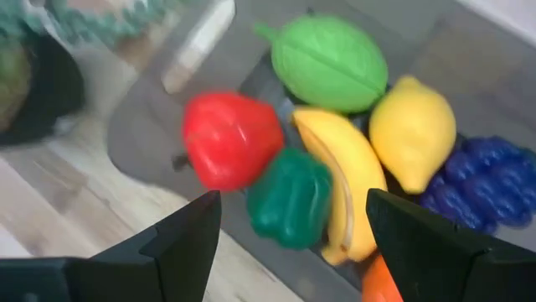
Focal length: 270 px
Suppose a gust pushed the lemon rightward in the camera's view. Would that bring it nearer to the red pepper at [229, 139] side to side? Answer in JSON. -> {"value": "no"}
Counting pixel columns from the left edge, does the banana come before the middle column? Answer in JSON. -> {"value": "no"}
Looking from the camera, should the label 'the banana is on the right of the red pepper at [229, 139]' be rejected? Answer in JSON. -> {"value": "no"}
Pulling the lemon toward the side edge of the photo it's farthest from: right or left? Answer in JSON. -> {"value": "left"}
